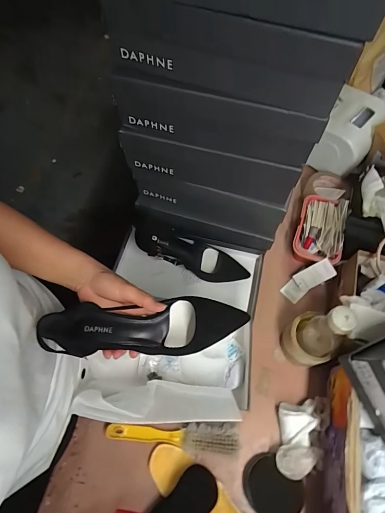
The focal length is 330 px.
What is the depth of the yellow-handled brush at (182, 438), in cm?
56.6
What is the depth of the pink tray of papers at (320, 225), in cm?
72.5
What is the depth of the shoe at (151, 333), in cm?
43.2
